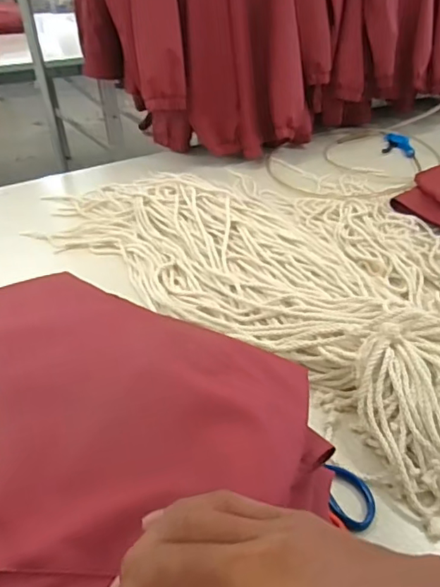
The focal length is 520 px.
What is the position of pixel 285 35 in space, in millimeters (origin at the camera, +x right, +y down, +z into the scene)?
(157, -565, 1218)

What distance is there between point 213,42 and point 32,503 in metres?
1.106

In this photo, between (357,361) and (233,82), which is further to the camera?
(233,82)

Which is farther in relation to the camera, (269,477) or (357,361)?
(357,361)

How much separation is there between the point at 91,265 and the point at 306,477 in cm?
66.9

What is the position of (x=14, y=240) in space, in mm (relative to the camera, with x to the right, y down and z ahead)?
(-371, -88, 1042)

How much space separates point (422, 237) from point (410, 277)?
0.157 m

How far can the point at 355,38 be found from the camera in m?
1.300

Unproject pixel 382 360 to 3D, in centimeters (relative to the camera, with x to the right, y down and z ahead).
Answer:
(19.8, 8.3, 60.5)

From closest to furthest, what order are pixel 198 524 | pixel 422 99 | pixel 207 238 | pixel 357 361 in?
pixel 198 524, pixel 357 361, pixel 207 238, pixel 422 99

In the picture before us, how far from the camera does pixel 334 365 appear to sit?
651 mm

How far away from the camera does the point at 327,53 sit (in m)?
1.283

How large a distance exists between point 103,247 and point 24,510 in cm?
71.9

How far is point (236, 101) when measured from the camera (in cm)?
123.5

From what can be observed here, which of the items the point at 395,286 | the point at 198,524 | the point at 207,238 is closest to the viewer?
the point at 198,524

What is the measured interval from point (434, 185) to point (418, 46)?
1.831ft

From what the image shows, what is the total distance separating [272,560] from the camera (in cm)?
18.9

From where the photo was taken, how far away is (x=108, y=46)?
1.286 m

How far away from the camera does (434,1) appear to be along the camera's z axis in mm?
1369

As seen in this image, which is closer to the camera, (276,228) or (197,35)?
(276,228)

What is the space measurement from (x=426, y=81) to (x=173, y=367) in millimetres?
1396

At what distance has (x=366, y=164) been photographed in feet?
4.257

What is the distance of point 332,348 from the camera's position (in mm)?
667
